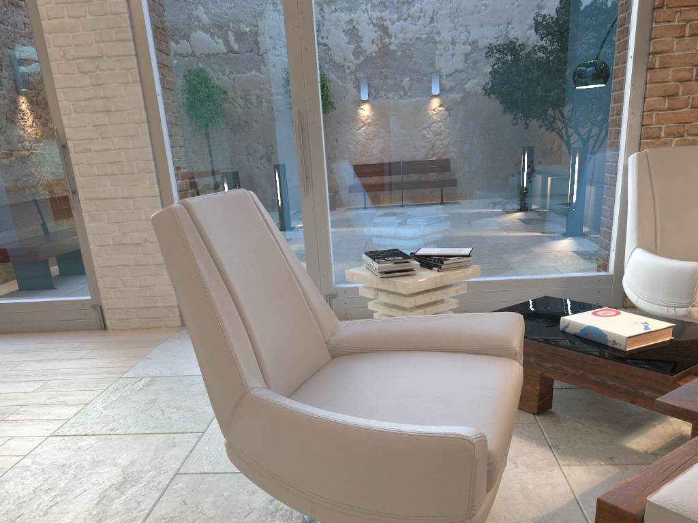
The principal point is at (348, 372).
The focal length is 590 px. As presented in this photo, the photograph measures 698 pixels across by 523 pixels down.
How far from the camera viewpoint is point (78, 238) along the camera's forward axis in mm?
4027

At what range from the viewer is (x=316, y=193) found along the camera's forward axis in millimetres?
3800

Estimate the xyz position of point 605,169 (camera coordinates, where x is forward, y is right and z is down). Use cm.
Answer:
(368, 159, -125)

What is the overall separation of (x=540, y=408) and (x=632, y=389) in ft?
1.45

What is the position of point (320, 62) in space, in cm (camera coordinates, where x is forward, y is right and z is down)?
(359, -17, -187)

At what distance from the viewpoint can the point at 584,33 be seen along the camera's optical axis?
343cm

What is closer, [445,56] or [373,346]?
[373,346]

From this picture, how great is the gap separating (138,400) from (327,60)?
230 centimetres

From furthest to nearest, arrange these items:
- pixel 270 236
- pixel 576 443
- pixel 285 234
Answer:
pixel 285 234 → pixel 576 443 → pixel 270 236

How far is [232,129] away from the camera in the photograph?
12.4 ft

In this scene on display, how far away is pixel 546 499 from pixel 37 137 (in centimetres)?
384

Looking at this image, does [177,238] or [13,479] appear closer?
[177,238]

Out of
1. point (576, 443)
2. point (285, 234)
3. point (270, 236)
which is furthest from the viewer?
point (285, 234)

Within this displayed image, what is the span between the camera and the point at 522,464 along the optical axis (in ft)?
6.98

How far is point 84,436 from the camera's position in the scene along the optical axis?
2.58 m

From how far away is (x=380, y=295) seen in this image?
3014 millimetres

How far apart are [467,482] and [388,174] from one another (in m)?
2.95

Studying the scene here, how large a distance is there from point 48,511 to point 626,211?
3.54 m

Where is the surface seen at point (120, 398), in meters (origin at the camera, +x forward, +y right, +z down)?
(2.98, -1.14, 0.13)

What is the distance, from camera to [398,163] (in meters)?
3.76

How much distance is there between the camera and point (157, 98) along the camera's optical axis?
12.1 ft

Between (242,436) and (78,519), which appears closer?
(242,436)

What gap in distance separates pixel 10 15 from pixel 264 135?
1.68m
